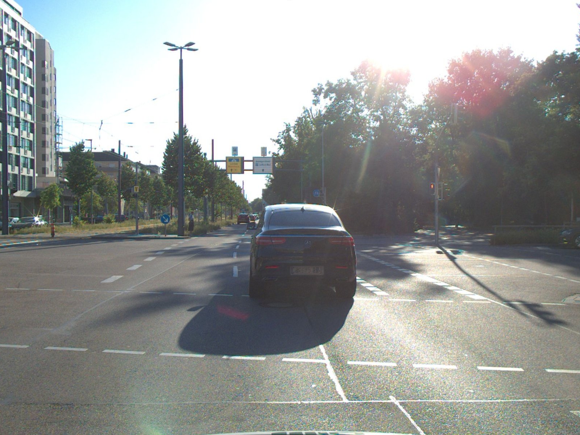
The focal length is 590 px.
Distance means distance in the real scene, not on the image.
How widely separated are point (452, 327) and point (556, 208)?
5938 cm

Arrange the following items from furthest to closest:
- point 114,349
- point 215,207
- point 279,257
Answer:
point 215,207 > point 279,257 > point 114,349

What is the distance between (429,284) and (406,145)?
46.0 m

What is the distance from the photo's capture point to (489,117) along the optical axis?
5763 centimetres

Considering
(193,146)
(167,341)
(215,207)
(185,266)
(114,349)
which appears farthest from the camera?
(215,207)

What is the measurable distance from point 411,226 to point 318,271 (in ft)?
147

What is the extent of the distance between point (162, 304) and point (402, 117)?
5264cm

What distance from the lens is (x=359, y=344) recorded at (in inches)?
289

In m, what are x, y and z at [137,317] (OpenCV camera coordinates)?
(-2.30, 1.43, 8.84)

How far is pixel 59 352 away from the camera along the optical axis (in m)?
6.52

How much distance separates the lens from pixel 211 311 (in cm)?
936

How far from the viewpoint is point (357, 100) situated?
61867 mm

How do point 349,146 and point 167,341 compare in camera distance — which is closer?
point 167,341

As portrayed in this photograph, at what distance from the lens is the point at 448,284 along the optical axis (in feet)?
43.9

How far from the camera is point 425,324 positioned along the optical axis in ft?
28.2

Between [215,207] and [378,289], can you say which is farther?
[215,207]

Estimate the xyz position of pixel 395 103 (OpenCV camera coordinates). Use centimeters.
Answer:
(1085, -1117, 6028)

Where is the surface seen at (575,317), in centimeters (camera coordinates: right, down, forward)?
(452, 151, 928)

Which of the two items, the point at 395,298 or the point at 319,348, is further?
the point at 395,298

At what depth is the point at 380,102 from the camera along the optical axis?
198ft

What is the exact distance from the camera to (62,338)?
737 centimetres

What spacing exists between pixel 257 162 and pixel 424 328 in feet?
175

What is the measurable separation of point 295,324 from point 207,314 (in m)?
1.52
